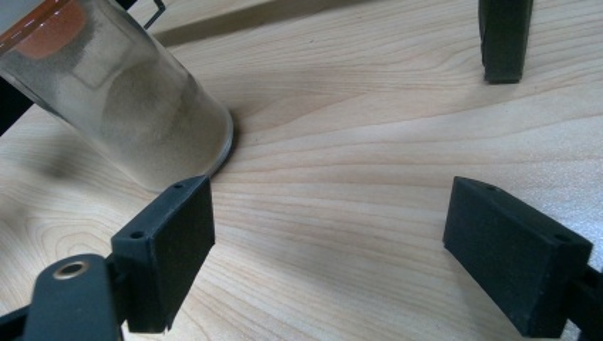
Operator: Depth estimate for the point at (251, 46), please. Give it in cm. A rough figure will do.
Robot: 29 cm.
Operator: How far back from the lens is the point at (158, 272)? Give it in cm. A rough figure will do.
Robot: 7 cm.
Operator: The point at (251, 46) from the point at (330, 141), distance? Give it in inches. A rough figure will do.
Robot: 7 in.
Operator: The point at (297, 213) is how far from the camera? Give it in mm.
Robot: 157 mm.
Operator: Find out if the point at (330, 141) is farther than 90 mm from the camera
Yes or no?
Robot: Yes.
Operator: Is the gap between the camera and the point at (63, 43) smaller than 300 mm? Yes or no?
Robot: Yes.
